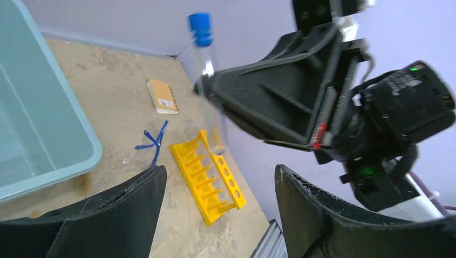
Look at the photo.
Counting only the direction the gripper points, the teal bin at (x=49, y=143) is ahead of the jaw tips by 5.5 in.
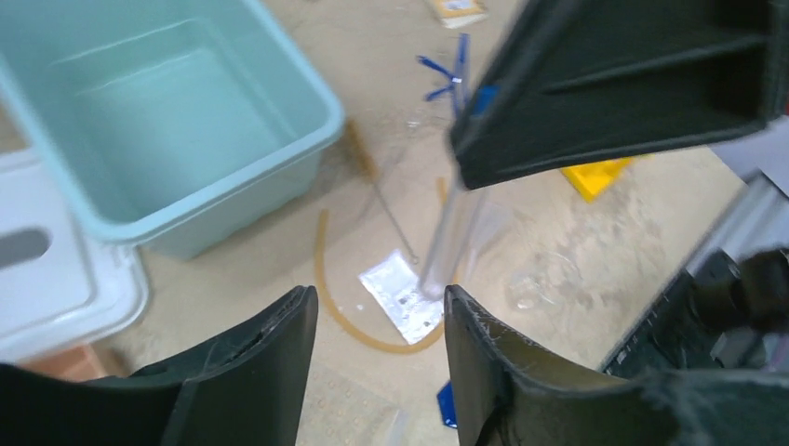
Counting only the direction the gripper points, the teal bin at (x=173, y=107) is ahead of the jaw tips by 13.2 in.
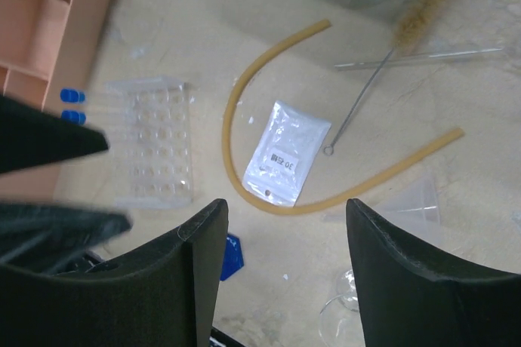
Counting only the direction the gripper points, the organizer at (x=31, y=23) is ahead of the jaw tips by 10.7 in.
